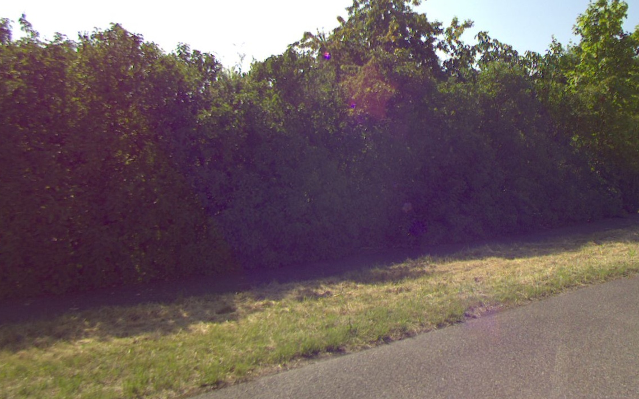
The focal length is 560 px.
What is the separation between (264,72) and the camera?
42.3ft

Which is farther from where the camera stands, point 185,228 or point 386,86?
point 386,86

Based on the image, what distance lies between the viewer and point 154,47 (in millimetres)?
9144

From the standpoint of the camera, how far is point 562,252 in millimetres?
9407

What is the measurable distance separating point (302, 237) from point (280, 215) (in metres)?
0.59

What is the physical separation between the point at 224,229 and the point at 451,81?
27.3 ft

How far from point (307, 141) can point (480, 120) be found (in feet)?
20.2

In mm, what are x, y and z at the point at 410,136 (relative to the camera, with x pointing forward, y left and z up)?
(13067, -2181, 1452)

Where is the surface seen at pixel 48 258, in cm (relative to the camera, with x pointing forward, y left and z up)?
(788, 355, -74)

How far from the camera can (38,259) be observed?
7.89m

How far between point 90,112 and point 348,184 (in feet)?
18.2

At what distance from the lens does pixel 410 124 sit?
1306 cm

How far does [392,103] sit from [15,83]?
7.60 meters

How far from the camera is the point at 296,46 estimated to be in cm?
1333

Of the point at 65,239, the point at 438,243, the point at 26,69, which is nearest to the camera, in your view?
the point at 65,239

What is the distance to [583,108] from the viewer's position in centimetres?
1659

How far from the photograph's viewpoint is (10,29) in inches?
344

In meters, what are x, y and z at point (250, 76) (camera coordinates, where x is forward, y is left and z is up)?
(13.00, 1.59, 2.75)

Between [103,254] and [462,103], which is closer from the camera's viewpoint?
[103,254]

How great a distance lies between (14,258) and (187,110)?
3.21 metres

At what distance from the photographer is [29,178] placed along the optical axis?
8.77 meters

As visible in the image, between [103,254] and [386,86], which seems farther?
[386,86]

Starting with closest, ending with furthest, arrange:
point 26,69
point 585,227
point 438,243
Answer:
point 26,69 < point 438,243 < point 585,227
